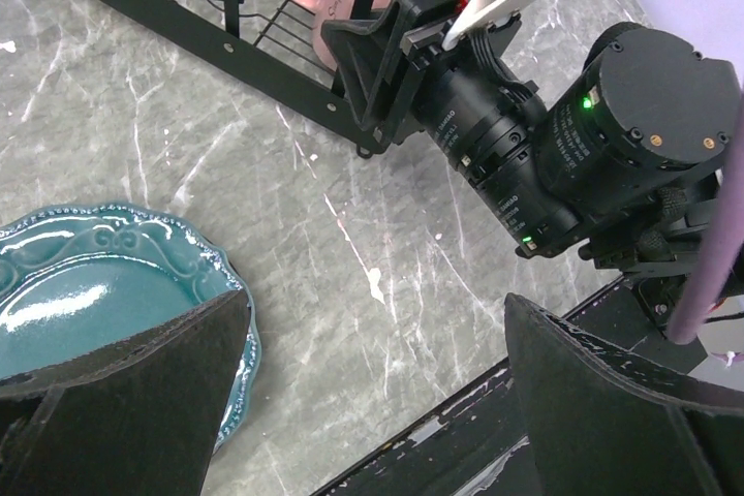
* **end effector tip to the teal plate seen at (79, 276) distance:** 10 inches
